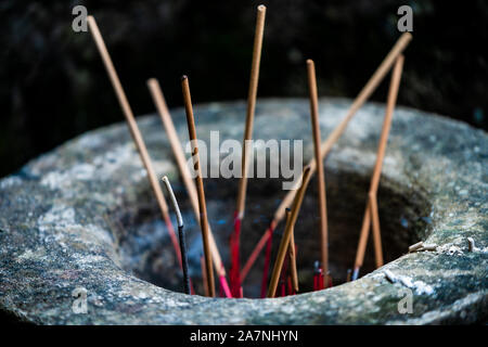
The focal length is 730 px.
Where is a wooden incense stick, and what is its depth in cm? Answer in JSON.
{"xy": [245, 150], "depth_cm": 36.4}
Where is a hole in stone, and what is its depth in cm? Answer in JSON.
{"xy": [259, 211], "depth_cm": 44.3}
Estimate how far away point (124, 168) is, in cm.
41.6
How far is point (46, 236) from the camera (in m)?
0.34
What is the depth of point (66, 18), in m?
0.56
